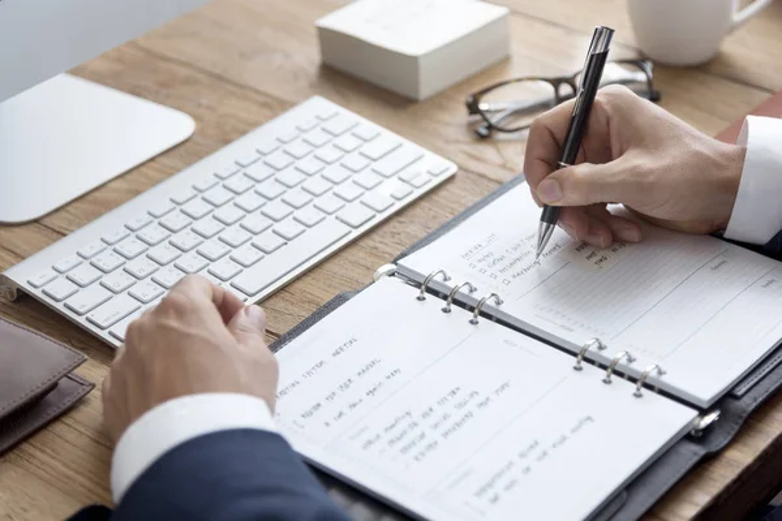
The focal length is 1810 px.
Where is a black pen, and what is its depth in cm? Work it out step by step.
Location: (576, 123)
Edge pixels: (537, 258), (605, 29)
Apparent span = √((605 − 537)² + (258 − 29)²) = 239 px
Real span ≈ 13.8 cm
Distance = focal length × real span ÷ apparent span = 1810 × 13.8 ÷ 239 = 104.5 cm
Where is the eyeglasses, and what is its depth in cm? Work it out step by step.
Location: (549, 94)
Edge pixels: (471, 112), (651, 70)
Apparent span = √((651 − 471)² + (112 − 70)²) = 185 px
Real span ≈ 12.6 cm
Distance = focal length × real span ÷ apparent span = 1810 × 12.6 ÷ 185 = 123.3 cm
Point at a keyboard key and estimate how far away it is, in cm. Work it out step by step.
Location: (289, 258)
Edge pixels: (237, 288), (344, 225)
Apparent span = √((344 − 237)² + (288 − 225)²) = 124 px
Real span ≈ 7.4 cm
Distance = focal length × real span ÷ apparent span = 1810 × 7.4 ÷ 124 = 108.0 cm
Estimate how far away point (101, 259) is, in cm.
108.4
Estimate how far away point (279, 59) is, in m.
1.312
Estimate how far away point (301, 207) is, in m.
1.120
